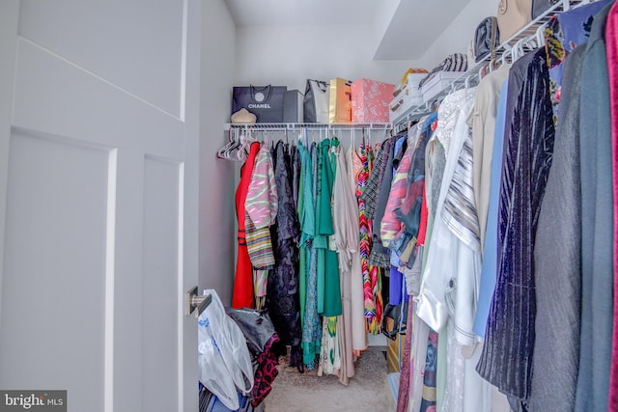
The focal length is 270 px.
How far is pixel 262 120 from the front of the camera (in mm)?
1904

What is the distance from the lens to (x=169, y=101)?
0.69 meters

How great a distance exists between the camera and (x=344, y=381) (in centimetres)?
173

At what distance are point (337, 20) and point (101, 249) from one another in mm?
2319

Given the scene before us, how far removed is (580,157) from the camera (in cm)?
40

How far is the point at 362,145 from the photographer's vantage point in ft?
5.87

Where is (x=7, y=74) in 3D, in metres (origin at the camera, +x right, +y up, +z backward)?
(-0.35, 0.15, -0.31)

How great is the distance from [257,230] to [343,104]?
1045mm

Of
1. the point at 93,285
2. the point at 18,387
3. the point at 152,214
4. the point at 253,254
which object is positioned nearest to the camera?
the point at 18,387

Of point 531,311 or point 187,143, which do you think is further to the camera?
point 187,143

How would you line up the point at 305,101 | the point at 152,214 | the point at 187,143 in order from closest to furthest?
the point at 152,214, the point at 187,143, the point at 305,101

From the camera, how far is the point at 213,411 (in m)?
1.09

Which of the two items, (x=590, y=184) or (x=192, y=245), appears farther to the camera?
(x=192, y=245)

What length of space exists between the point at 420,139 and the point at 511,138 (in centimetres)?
51

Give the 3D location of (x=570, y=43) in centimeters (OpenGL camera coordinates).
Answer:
(52, 32, -54)

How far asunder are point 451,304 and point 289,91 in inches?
67.0

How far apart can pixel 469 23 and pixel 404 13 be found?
1.17 ft

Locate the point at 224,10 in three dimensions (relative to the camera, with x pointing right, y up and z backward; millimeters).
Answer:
(-588, 1365, -1884)

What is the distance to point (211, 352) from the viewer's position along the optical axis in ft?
3.69

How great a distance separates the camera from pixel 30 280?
1.17ft

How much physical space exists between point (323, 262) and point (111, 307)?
130 cm

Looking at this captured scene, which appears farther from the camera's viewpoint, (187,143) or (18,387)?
(187,143)

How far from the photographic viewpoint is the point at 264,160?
1.67 meters
